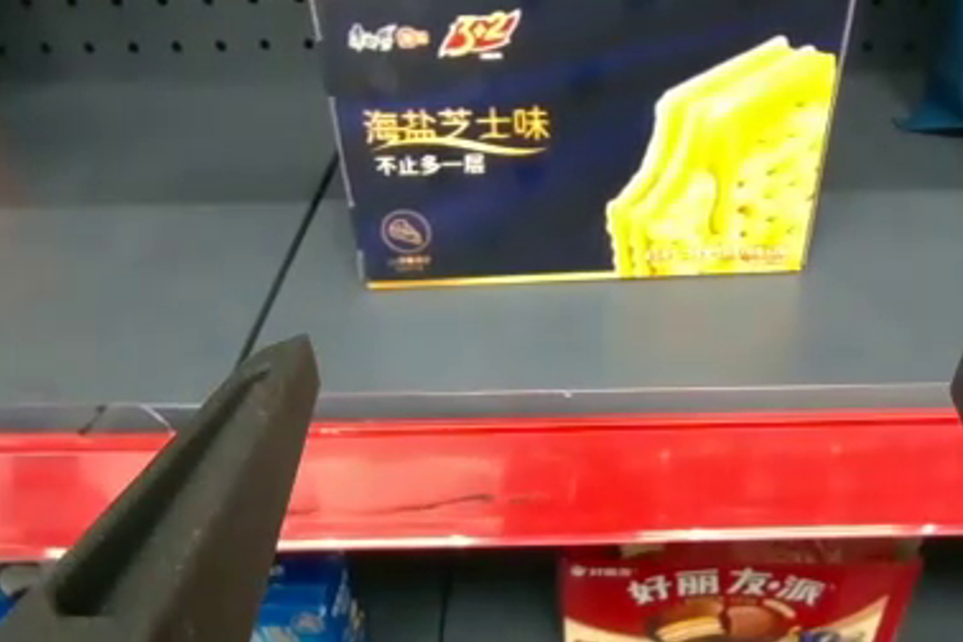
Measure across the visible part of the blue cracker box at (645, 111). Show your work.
Actual size ≈ 16.7 cm
Edges: (334, 122), (835, 105)
Size in pixels = sqrt((835 - 334)^2 + (122 - 105)^2) = 501 px
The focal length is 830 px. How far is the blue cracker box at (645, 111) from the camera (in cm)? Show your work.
Depth = focal length * actual size / size in pixels = 830 * 16.7 / 501 = 27.7 cm
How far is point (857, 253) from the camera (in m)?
0.33
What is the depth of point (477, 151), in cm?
28.2
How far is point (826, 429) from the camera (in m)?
0.27
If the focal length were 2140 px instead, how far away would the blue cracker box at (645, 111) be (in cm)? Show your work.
Depth = focal length * actual size / size in pixels = 2140 * 16.7 / 501 = 71.3 cm
